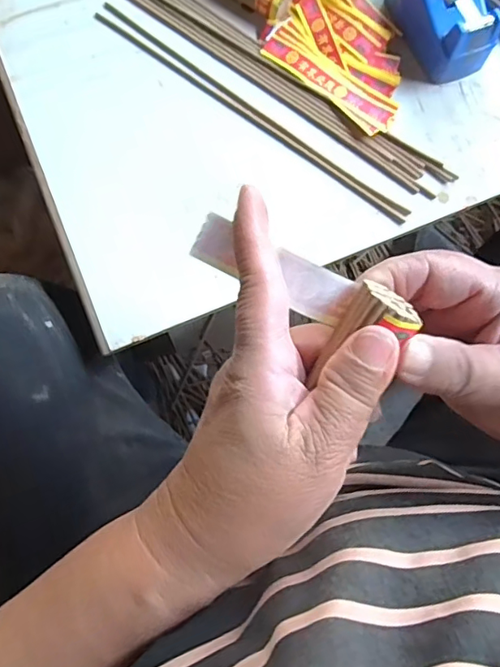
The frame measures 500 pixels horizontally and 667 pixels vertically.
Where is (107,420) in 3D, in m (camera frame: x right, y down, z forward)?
(-0.109, 0.066, 0.402)

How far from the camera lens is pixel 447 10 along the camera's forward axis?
1.320 feet

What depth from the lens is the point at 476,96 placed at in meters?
0.434

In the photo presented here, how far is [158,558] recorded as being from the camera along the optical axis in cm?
18.7

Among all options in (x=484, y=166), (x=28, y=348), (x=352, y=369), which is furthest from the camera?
(x=484, y=166)

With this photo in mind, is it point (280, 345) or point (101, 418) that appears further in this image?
point (101, 418)

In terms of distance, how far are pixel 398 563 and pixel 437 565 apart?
0.015 meters

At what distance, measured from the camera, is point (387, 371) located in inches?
7.35

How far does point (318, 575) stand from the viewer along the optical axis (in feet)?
0.590

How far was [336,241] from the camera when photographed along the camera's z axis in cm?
41.9

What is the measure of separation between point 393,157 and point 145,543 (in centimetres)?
35.0

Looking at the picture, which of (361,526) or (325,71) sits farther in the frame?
(325,71)

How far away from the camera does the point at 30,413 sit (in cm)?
36.7

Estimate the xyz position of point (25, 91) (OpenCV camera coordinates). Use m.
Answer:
(-0.186, -0.201, 0.426)

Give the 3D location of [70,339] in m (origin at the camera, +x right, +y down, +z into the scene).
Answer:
(-0.141, 0.004, 0.407)

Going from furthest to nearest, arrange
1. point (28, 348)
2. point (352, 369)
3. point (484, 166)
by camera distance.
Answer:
point (484, 166) → point (28, 348) → point (352, 369)

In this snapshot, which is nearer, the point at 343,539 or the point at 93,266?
the point at 343,539

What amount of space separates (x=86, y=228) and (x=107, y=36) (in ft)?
0.580

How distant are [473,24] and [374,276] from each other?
309mm

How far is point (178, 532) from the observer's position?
186mm

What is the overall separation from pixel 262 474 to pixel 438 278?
101 millimetres

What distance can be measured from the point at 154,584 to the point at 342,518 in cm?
7.5

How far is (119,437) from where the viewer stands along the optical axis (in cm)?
40.4
